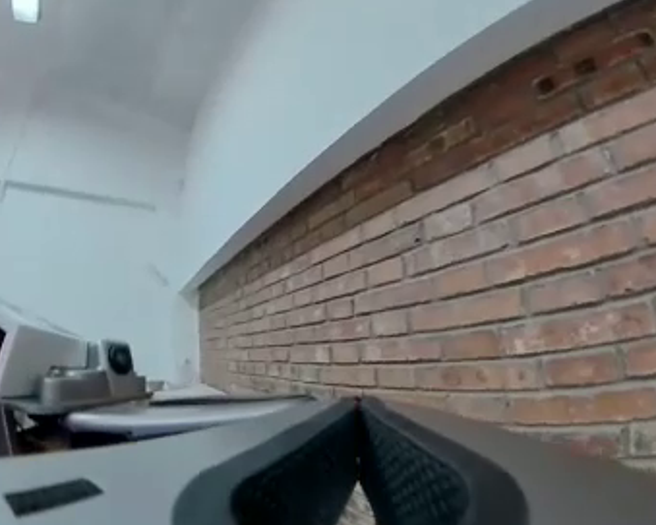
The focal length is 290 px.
Of point column 182, row 119 and point column 115, row 136, which sits deeper in the scene?
point column 182, row 119

Of point column 219, row 14 and point column 329, row 90, which sits deeper in the scene?
point column 219, row 14

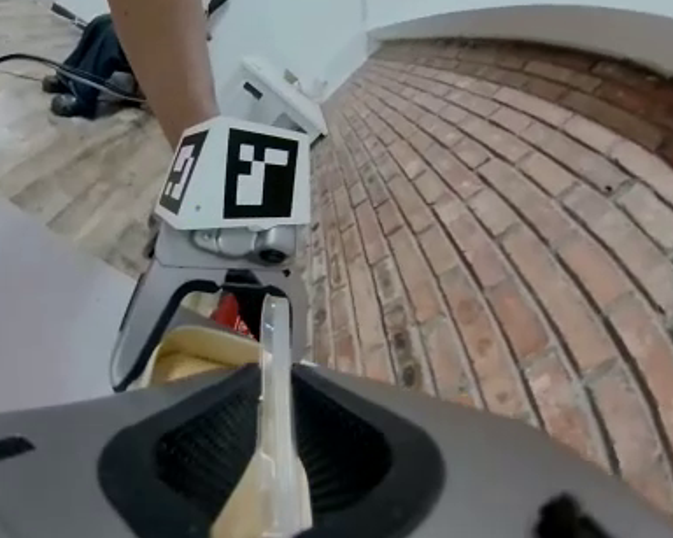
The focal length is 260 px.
Of point column 90, row 153 and point column 228, row 111, which sits deeper in the scene?
point column 228, row 111

Of point column 239, row 141 and point column 76, row 30, which sits deeper in the scene?
point column 76, row 30

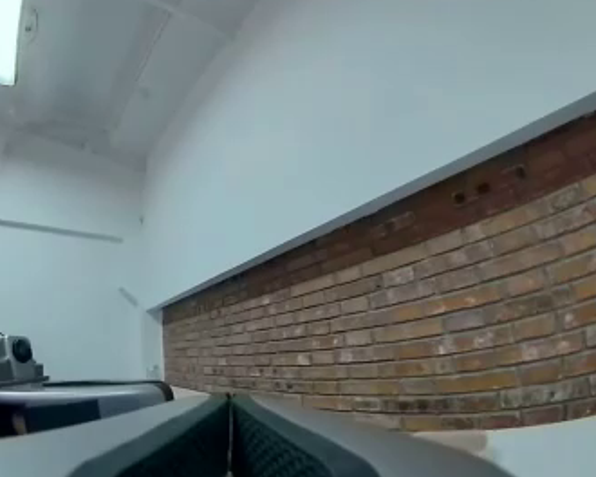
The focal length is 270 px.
Of point column 250, row 100 and point column 176, row 239, which sits deeper in the scene?
point column 176, row 239

Of point column 15, row 273 and point column 93, row 253, which sits deeper in the scene?
point column 93, row 253

